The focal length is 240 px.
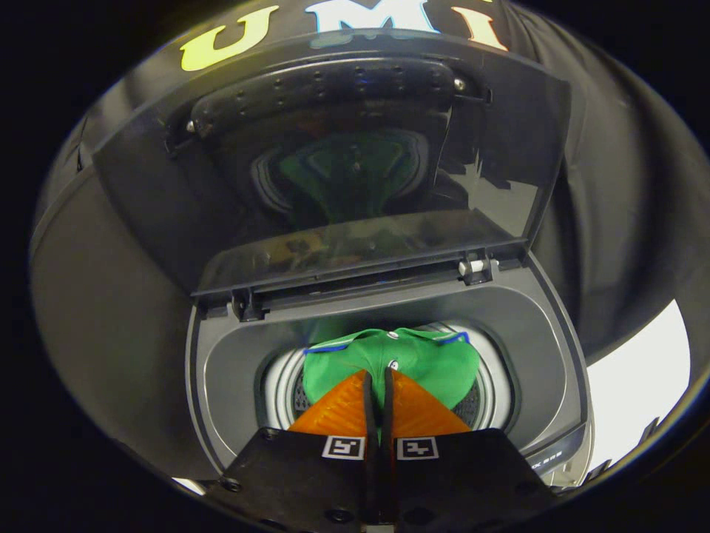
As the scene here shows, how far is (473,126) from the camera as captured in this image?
11.8cm

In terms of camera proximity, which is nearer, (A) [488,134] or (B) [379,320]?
(A) [488,134]

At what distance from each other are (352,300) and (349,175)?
0.417ft

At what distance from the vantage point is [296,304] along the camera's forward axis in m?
0.229

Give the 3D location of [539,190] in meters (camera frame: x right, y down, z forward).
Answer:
(0.158, -0.080, 0.157)

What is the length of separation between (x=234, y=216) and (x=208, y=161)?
2.08 inches

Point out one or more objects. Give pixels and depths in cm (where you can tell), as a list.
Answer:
- washer (541,355): 15.9 cm
- lid (512,148): 12.9 cm
- green cloth (423,359)
- black wall (630,207)
- long black handle bar (319,92)
- drum (489,392)

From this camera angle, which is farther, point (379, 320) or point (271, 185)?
point (379, 320)

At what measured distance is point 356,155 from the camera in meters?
0.135

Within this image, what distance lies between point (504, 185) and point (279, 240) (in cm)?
18.6

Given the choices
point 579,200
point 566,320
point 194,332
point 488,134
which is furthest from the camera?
point 579,200

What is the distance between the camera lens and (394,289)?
0.726ft

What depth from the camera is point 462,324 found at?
24.0 centimetres

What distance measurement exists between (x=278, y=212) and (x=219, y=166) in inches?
2.33

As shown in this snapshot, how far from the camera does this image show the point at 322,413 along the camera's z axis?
8.7cm

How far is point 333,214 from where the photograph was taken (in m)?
0.171

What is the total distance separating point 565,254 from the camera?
54.5cm

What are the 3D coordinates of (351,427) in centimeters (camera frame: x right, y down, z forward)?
(-0.4, 7.3, 7.7)
